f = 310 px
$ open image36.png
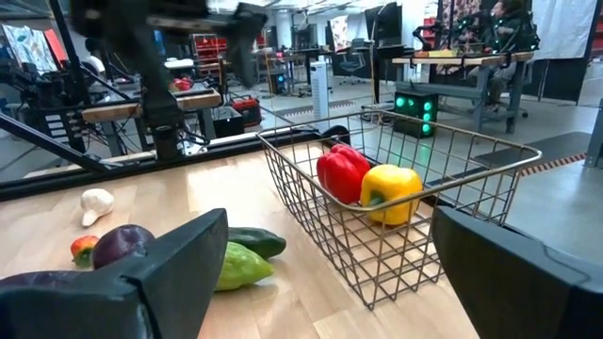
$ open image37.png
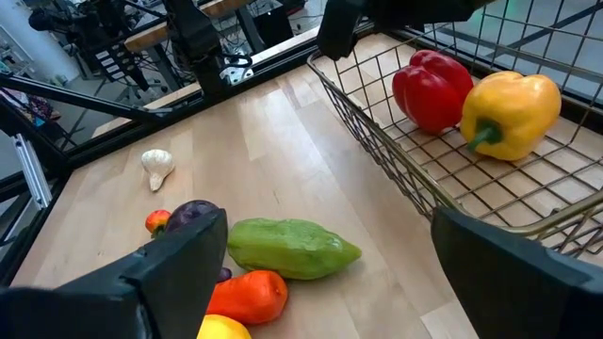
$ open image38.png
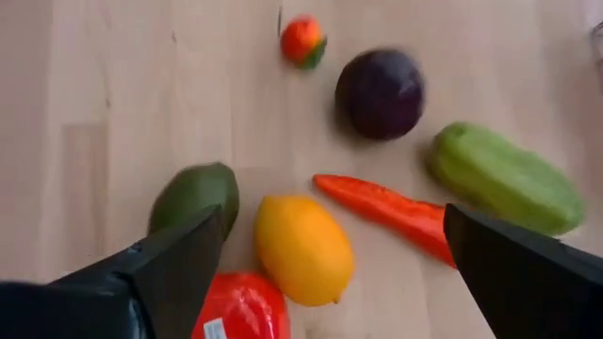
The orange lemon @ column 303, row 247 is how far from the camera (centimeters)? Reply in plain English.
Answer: 17.8 cm, roughly.
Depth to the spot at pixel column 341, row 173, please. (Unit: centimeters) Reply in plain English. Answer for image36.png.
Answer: The depth is 45.6 cm.
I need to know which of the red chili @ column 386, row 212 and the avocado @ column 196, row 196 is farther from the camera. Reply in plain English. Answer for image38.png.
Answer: The red chili is the more distant one.
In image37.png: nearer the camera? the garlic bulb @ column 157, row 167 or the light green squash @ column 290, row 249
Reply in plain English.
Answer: The light green squash is nearer.
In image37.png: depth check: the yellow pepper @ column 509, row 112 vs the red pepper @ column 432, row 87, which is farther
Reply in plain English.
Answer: The red pepper, by depth.
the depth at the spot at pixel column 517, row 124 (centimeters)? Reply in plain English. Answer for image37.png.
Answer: Approximately 27.3 cm.
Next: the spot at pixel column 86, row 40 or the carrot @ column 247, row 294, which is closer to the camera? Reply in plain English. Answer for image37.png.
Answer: The nearer one is the carrot @ column 247, row 294.
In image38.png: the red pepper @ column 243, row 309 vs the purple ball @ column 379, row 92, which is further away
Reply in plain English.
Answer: The purple ball.
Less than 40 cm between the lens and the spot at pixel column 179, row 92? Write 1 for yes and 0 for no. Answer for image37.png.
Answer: 0
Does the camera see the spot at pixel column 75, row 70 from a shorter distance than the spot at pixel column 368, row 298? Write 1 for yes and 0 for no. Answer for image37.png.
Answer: 0
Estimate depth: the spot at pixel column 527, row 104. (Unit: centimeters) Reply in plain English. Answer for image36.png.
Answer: The depth is 373.8 cm.
